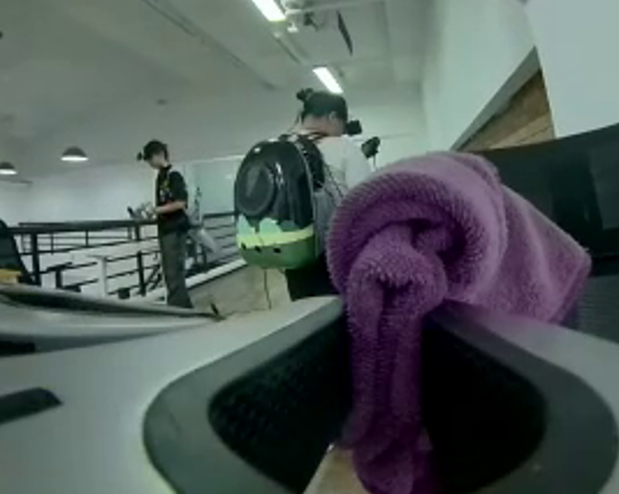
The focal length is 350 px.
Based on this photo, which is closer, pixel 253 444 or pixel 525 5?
pixel 253 444

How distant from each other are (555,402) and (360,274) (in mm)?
53

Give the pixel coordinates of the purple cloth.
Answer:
(432, 249)

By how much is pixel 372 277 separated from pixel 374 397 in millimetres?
41

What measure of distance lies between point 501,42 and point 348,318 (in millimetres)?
1283

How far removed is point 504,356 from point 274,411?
53mm

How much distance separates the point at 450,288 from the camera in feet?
0.321

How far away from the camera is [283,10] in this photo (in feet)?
8.921

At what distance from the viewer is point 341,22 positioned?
118.96 inches

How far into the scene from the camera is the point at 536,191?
1.253 feet

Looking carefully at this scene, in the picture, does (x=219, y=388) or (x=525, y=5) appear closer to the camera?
(x=219, y=388)

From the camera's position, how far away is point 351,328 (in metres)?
0.100

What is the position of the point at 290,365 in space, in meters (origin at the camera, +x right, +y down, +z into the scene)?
(-0.005, 0.028, 0.086)

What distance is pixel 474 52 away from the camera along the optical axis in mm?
1356

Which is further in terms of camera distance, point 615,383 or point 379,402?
point 379,402

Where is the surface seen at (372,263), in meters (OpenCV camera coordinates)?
(0.016, 0.005, 0.092)

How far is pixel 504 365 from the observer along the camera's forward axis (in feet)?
0.228

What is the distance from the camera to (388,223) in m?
0.097
